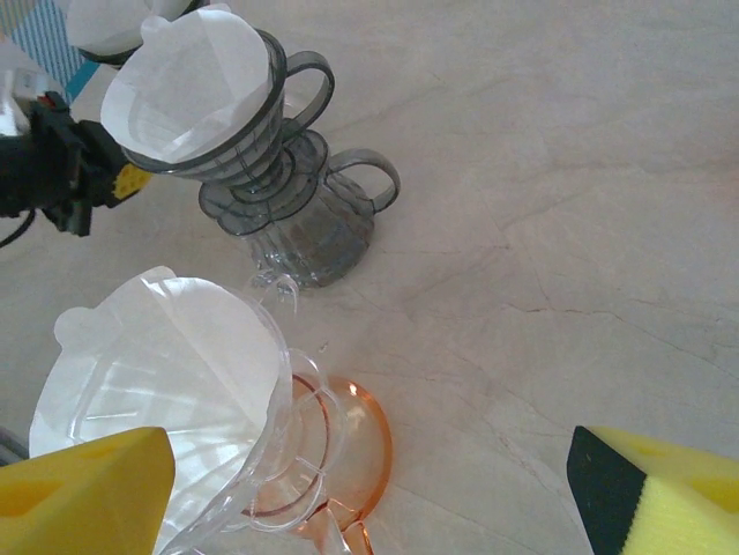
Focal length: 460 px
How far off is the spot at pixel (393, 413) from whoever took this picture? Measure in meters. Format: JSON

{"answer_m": 0.315}

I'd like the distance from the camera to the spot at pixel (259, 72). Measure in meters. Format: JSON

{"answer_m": 0.224}

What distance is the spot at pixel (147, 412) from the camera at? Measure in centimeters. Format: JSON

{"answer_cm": 20.6}

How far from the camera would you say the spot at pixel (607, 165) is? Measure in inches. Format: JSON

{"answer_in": 13.6}

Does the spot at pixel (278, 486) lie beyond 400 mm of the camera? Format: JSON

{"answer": false}

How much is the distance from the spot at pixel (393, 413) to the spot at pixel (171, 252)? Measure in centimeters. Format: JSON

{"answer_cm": 27.5}

